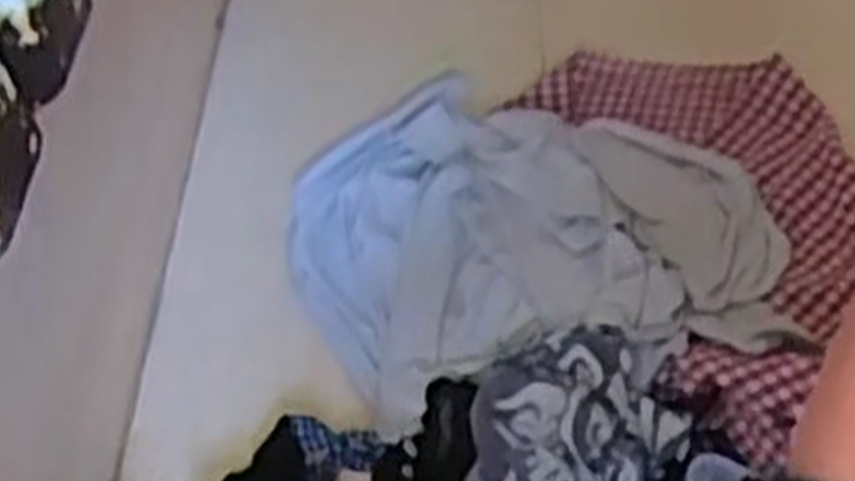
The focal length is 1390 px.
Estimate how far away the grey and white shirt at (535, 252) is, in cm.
100.1
